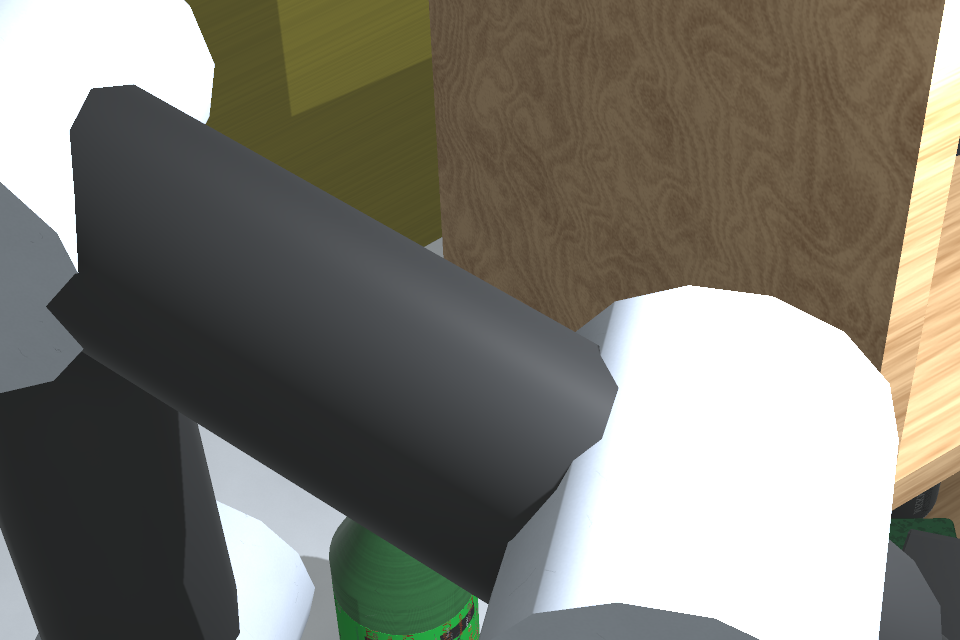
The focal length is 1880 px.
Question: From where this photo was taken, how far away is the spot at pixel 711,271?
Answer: 679mm.

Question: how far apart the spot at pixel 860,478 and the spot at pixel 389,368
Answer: ~121mm

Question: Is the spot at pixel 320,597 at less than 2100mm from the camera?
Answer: Yes.

